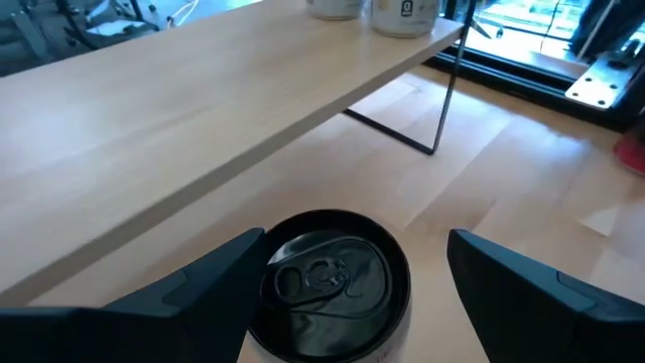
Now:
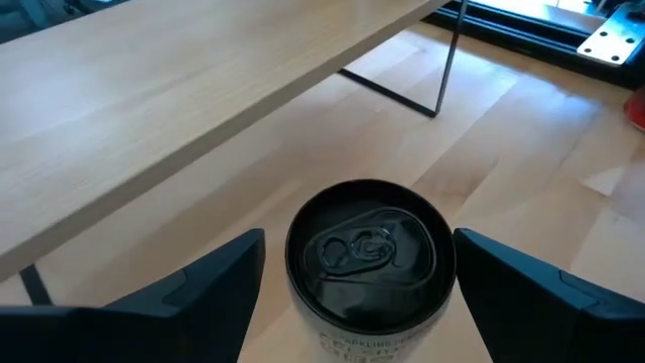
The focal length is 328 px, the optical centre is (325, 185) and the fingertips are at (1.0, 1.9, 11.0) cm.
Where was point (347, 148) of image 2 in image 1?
[345, 184]
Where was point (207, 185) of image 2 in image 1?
[204, 218]
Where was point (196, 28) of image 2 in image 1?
[198, 67]
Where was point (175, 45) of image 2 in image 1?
[178, 82]
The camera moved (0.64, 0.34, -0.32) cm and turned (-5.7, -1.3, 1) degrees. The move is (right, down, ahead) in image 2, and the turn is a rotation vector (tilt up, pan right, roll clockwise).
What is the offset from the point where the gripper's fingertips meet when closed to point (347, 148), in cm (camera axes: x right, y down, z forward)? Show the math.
Match in image 1: (345, 184)
Lens distortion: small
With the camera's turn undone = (345, 184) rotated by (5.7, 1.3, -1) degrees = (352, 151)
Parallax in x = 352 - 347 = 5 px, too small to triangulate
Depth by eye ≈ 35.3 cm
Right of the camera = (x - centre x) * depth / focal length = (347 - 325) * 35.3 / 328 = 2.4 cm
Down from the camera = (y - centre y) * depth / focal length = (148 - 185) * 35.3 / 328 = -4.0 cm
From the fingertips = (right, down, depth) - fingertips = (2.4, -4.0, 35.3) - (1.0, 1.9, 11.0) = (1.4, -5.9, 24.3) cm
Between the fingers? no
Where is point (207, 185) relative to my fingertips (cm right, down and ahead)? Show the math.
Match in image 1: (204, 218)
Lens distortion: small
With the camera's turn undone = (204, 218) rotated by (5.7, 1.3, -1) degrees = (213, 187)
Parallax in x = 213 - 207 = 6 px, too small to triangulate
Depth by eye ≈ 32.9 cm
Right of the camera ≈ -12.0 cm
Down from the camera ≈ 0.0 cm
From the fingertips = (right, down, depth) - fingertips = (-12.0, 0.0, 32.9) - (1.0, 1.9, 11.0) = (-13.0, -1.9, 21.9) cm
Between the fingers? no
